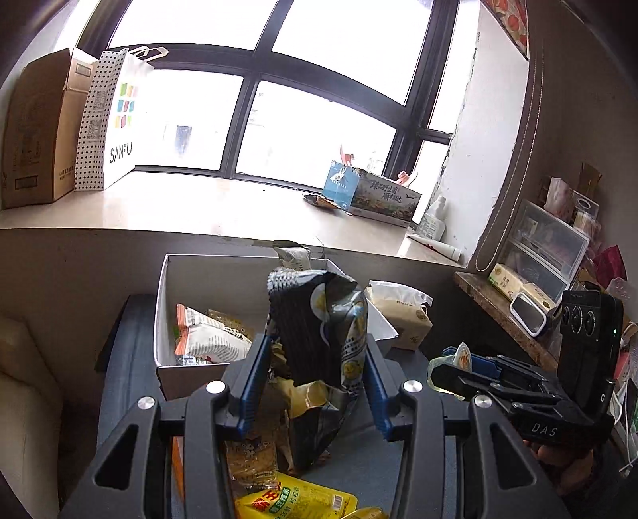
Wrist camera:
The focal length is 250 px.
Operator: How far away does the upright crinkled bag at (319, 331) sit from the point where this was shot?
Robot: I'd estimate 9.7 cm.
Operator: How far away does the point at (332, 120) sit from the point where this was shot?
Robot: I'd estimate 87.4 cm.
Operator: How far away does the point at (361, 150) sit from the point where this was shot?
Robot: I'd estimate 99.3 cm.
Operator: How far away does the point at (303, 261) sit from the point where this was shot?
Robot: I'd estimate 38.1 cm.
Operator: How far away does the point at (275, 156) sit from the point where this was shot?
Robot: I'd estimate 89.1 cm.
Operator: How far away does the point at (421, 100) sit from the point where this was shot?
Robot: I'd estimate 84.8 cm.
Operator: the depth at the point at (434, 171)?
Robot: Approximately 88.6 cm.
Operator: How far into the scene is the point at (210, 177), counting from the camera?
Robot: About 79.0 cm from the camera.
